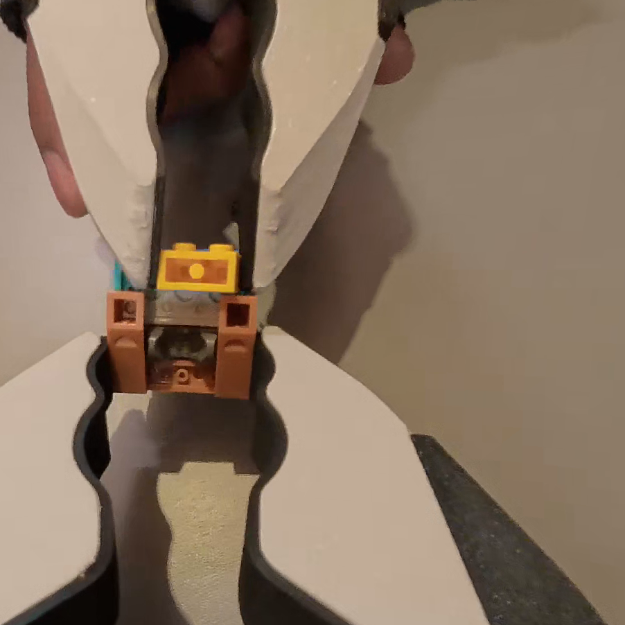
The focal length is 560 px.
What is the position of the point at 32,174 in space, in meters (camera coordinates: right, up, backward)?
(-0.109, 0.053, -0.204)

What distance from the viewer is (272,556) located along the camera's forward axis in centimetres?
7.0

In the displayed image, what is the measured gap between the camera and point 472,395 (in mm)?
177

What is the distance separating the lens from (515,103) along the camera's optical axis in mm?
243

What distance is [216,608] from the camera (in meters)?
0.136

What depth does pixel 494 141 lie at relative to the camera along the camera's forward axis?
232 millimetres

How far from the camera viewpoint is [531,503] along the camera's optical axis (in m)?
0.162

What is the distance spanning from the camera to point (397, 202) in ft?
0.699

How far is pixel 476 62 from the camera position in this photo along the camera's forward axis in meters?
0.254

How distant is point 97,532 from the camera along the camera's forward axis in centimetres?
6.8
